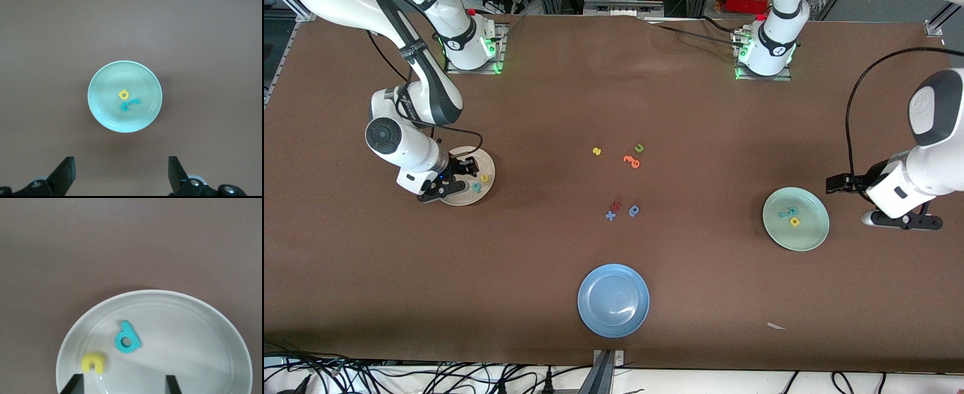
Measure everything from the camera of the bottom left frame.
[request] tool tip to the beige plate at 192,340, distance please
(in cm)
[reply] 8.9
